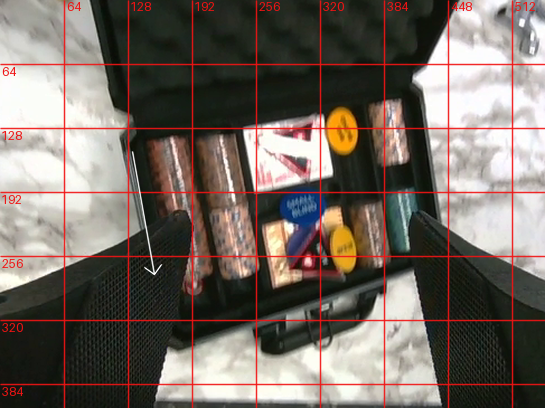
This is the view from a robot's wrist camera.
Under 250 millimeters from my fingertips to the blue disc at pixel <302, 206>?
No.
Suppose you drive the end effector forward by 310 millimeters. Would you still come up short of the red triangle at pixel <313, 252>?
No.
